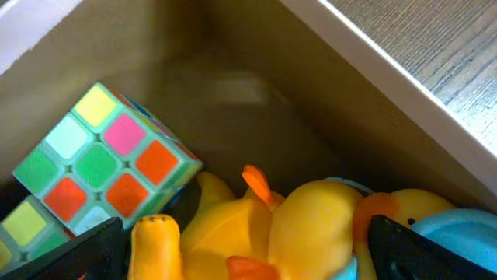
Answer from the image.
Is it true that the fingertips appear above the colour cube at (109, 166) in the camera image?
no
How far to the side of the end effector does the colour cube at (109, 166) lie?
left 0.063 metres
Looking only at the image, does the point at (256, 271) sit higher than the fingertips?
no
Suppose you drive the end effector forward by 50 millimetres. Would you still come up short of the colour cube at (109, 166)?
no
